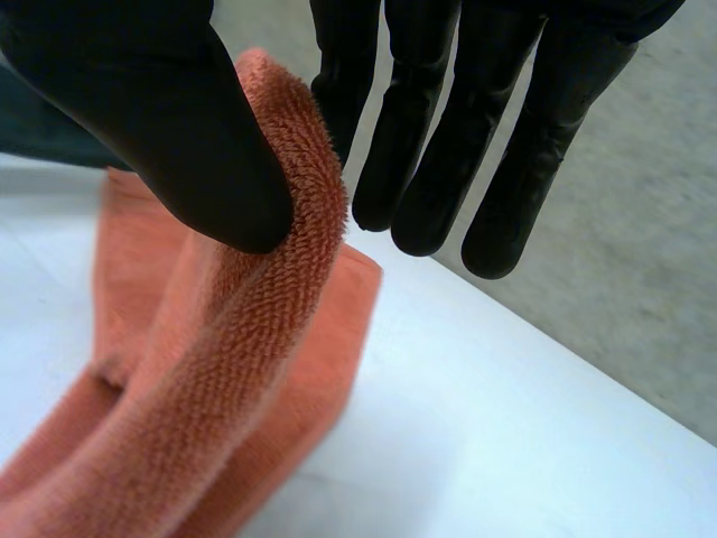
* **viewer distance to the spot at pixel <314, 59> (centimetres):** 82.0
* **camera-nearest of the spot at pixel <33, 228> and the spot at pixel <120, 360>:** spot at pixel <120, 360>
* **estimated depth of the spot at pixel <630, 432> (centimetres):** 52.8
* **deeper of the spot at pixel <517, 454> and the spot at pixel <61, 444>:** spot at pixel <517, 454>
* **the spot at pixel <696, 34> distance from lens (centimetres):** 53.4
* **3D dist the spot at pixel <33, 228> to the spot at pixel <314, 59> (centimetres):** 59.1
